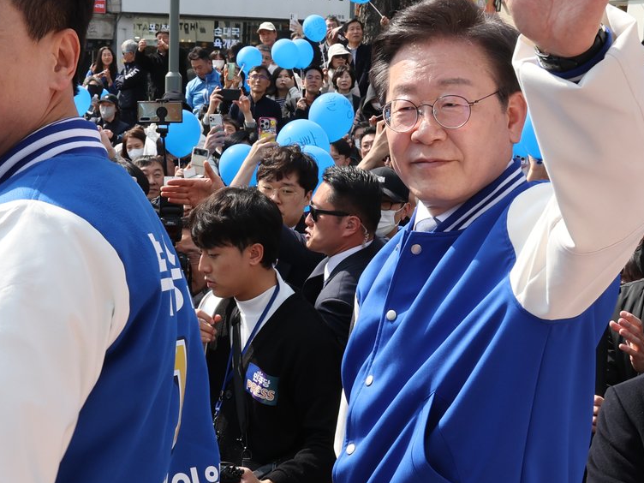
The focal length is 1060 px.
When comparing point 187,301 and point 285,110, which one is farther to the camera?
point 285,110

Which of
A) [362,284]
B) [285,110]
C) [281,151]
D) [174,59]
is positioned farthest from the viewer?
[174,59]

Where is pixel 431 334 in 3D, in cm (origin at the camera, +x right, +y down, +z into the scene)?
(21, 18, 211)

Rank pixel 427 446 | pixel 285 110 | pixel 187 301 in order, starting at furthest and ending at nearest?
pixel 285 110
pixel 427 446
pixel 187 301

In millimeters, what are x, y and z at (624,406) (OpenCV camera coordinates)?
(840, 458, 3042)

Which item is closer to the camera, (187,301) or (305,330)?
(187,301)

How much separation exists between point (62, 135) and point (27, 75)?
0.12 metres

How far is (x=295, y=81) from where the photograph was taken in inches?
526

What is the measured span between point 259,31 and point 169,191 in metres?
10.4

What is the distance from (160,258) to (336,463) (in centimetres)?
89

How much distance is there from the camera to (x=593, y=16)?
1.57m

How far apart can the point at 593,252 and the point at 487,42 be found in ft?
2.17

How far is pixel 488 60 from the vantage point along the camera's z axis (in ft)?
7.30

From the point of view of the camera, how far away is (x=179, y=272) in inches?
66.1

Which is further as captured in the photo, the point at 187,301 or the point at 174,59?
the point at 174,59

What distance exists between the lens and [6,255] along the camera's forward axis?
4.27 ft

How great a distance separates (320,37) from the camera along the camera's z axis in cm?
1585

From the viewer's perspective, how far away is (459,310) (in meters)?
2.08

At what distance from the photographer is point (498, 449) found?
1.99 metres

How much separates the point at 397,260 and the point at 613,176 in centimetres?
72

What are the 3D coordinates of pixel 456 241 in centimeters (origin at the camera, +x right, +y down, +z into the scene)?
(27, 0, 215)

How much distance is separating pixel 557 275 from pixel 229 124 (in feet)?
27.0

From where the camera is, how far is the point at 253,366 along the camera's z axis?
3.41m
